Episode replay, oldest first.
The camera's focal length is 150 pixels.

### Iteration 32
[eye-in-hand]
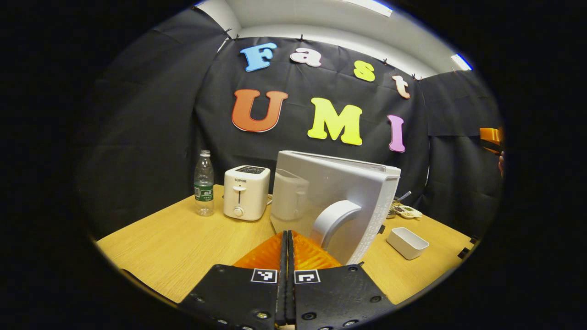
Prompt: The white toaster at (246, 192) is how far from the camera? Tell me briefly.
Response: Somewhere near 0.383 m.

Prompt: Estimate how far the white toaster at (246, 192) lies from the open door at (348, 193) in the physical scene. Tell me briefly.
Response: Close to 0.307 m.


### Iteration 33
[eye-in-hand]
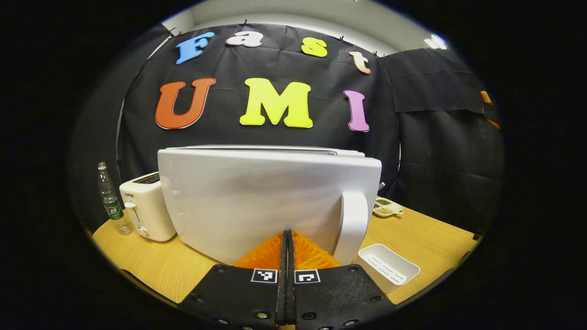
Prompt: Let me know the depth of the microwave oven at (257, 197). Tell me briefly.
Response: Estimated at 0.137 m.

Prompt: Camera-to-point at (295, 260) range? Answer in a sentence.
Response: I'd estimate 0.084 m.

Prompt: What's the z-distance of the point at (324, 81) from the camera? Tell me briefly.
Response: Maybe 0.671 m.

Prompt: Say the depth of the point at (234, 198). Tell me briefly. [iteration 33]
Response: About 0.141 m.

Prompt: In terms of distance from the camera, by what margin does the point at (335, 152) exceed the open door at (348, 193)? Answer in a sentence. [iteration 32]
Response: I'd say 0.646 m.

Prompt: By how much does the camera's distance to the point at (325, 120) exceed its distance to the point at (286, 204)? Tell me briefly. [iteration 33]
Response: Around 0.536 m deeper.

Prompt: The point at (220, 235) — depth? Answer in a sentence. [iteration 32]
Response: The point at (220, 235) sits about 0.298 m away.

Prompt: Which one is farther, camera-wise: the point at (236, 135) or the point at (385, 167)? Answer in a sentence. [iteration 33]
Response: The point at (385, 167) is further away.

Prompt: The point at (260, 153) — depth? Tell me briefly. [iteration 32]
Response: 0.743 m, roughly.

